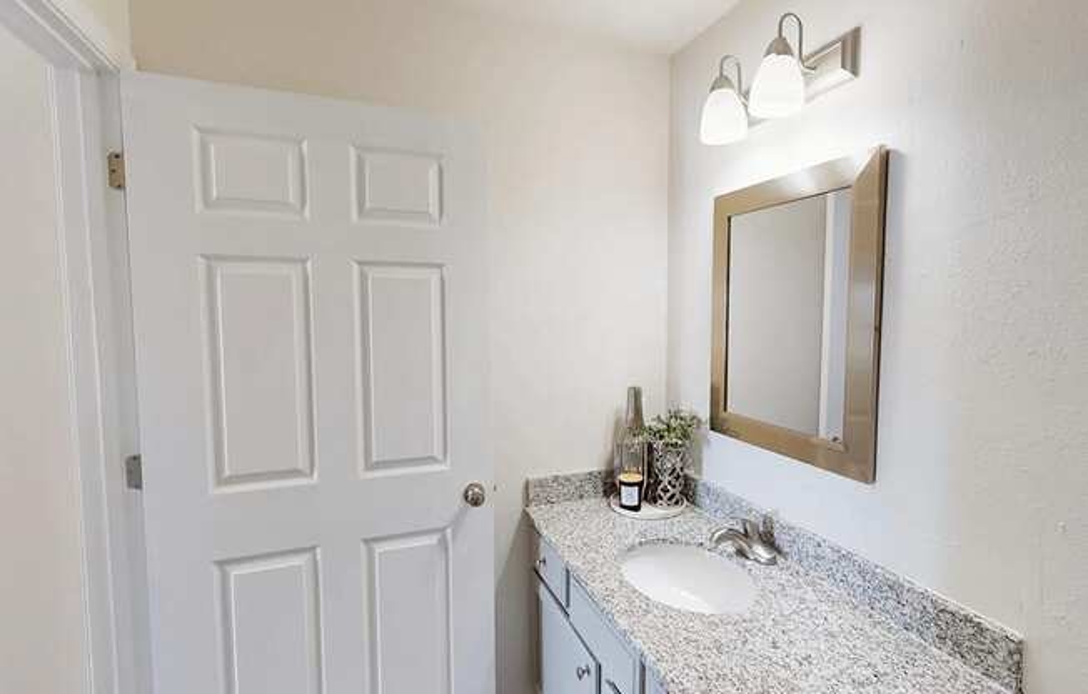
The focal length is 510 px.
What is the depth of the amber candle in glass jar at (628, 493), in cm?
158.1
